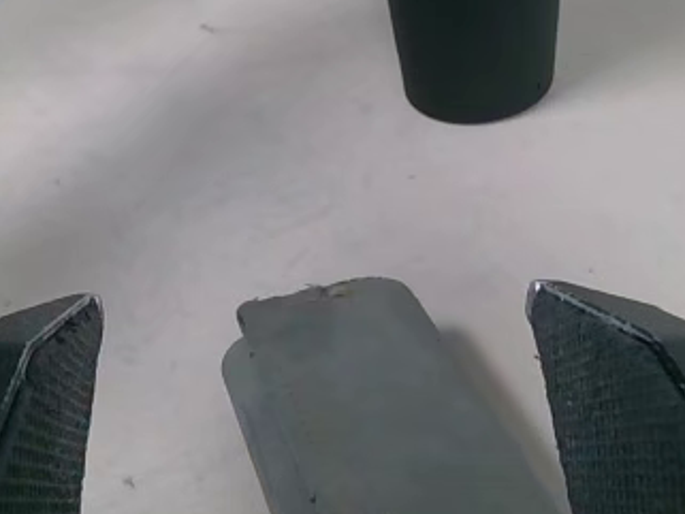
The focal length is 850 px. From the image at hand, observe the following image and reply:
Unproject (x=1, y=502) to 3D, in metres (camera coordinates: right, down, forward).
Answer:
(-0.027, 0.019, 0.063)

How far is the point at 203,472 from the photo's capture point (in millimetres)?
199

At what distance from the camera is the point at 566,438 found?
0.099m

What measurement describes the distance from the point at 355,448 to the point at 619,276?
0.095 meters

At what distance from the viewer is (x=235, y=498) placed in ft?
0.631

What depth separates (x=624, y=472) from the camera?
0.272 ft

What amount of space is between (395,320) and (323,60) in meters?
0.165

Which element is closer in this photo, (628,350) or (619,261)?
(628,350)

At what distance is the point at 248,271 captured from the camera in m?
0.246

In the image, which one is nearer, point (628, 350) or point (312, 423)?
point (628, 350)

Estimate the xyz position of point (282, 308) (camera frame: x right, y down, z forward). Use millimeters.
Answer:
(-15, 12, 202)

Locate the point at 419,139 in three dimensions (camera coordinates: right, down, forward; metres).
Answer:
(0.025, -0.039, 0.286)

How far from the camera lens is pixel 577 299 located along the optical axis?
97 millimetres

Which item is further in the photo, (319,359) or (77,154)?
(77,154)

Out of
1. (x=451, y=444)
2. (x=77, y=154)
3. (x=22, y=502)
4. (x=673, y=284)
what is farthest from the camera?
(x=77, y=154)

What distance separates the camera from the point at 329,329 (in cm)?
19.5

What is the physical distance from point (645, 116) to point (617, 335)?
208 mm

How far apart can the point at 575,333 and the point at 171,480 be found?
0.130 meters

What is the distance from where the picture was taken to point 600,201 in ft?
0.819

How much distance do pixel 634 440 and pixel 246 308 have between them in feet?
0.436

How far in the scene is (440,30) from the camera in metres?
0.269

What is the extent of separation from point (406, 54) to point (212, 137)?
7.4cm

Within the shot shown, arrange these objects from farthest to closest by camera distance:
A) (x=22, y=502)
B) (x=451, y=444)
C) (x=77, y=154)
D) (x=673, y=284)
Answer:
(x=77, y=154)
(x=673, y=284)
(x=451, y=444)
(x=22, y=502)
